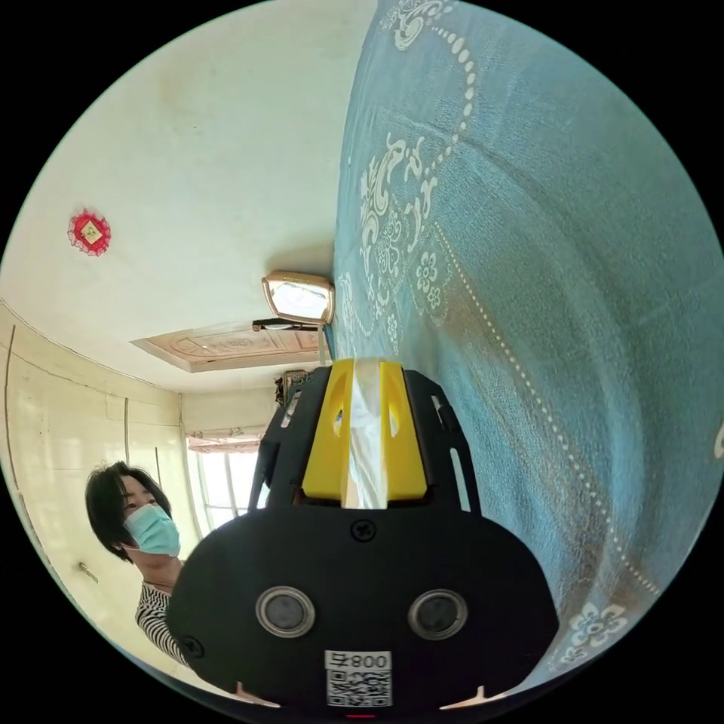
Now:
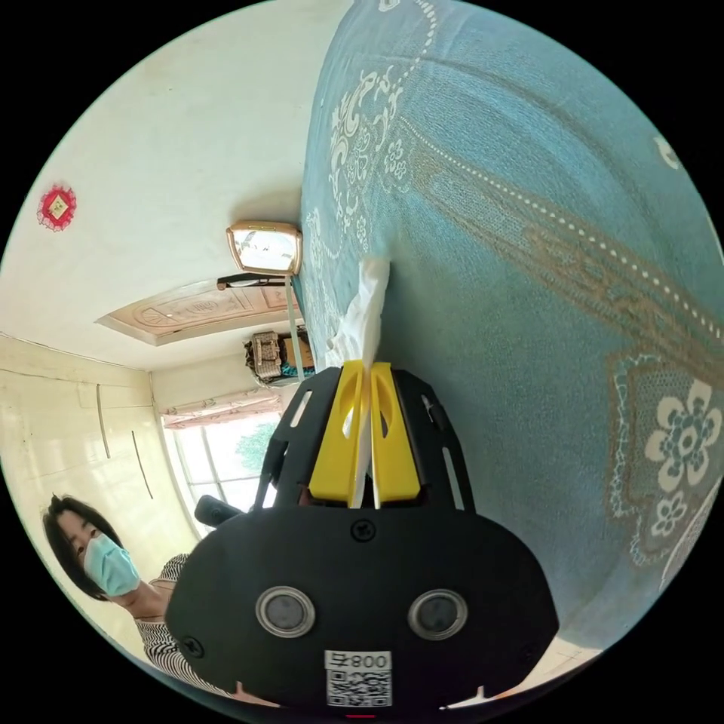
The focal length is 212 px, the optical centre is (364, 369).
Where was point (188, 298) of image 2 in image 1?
[223, 334]
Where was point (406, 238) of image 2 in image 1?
[435, 374]
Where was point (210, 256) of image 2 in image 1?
[246, 300]
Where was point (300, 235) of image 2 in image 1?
[333, 289]
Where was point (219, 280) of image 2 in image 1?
[254, 322]
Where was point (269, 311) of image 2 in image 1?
[301, 351]
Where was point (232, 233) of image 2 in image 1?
[268, 283]
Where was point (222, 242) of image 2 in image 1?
[257, 289]
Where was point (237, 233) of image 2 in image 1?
[272, 283]
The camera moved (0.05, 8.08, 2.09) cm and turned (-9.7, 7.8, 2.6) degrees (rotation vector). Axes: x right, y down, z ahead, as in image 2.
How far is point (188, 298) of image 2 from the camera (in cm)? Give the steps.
Same point in image 1: (223, 334)
Lens distortion: too large to triangulate
Depth ~ 124.1 cm
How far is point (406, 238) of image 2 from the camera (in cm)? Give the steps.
Same point in image 1: (435, 374)
Lens distortion: too large to triangulate
Depth ~ 15.6 cm
